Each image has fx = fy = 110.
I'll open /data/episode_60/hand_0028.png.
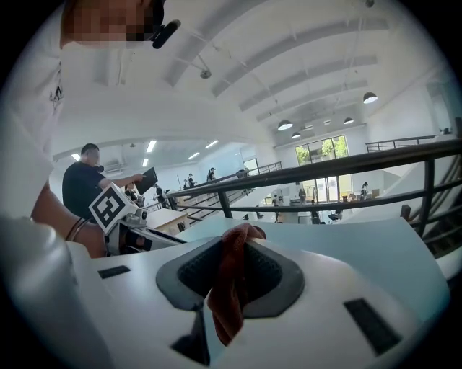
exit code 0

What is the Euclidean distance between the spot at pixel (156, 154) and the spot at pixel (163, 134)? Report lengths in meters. about 4.01 m
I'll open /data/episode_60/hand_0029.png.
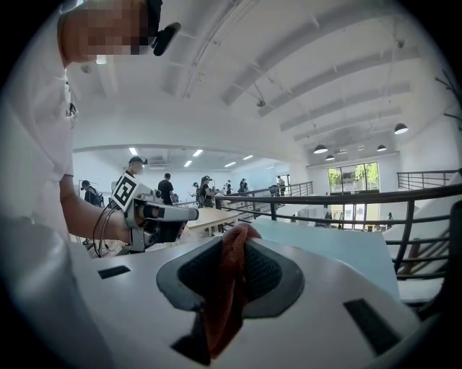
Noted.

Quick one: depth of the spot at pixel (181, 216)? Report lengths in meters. about 0.19 m
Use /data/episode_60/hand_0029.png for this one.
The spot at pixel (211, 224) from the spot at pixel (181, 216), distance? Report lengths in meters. about 1.46 m
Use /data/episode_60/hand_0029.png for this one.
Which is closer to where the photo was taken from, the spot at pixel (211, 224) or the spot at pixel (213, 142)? the spot at pixel (211, 224)
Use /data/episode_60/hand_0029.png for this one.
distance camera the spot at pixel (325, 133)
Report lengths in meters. about 4.50 m
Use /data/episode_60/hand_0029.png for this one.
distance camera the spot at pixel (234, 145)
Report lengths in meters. about 2.97 m
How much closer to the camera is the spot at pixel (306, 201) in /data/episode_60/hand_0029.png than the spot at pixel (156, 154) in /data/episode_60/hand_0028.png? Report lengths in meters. 4.03 m
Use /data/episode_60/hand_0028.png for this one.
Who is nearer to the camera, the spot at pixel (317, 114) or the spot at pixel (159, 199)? the spot at pixel (159, 199)
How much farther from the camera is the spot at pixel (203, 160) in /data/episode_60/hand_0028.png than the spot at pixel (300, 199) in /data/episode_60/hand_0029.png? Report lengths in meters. 5.36 m
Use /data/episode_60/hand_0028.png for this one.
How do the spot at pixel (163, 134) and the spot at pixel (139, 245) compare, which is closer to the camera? the spot at pixel (139, 245)
